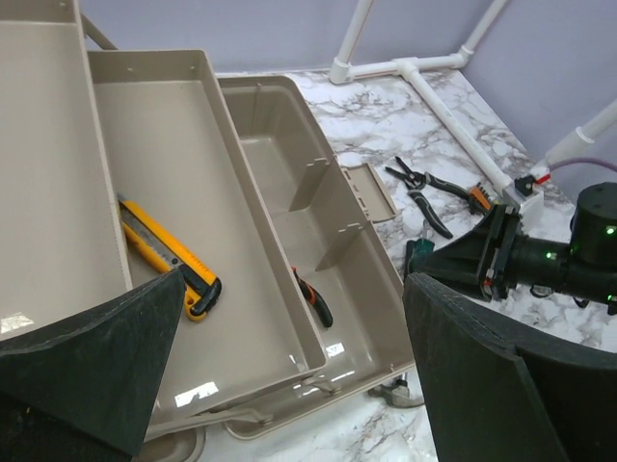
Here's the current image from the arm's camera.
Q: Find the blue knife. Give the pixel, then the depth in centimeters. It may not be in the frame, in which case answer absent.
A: absent
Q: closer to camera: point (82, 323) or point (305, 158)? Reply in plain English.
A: Pretty sure it's point (82, 323).
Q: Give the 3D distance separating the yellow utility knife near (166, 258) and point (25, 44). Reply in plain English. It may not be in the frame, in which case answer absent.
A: About 22.7 centimetres.
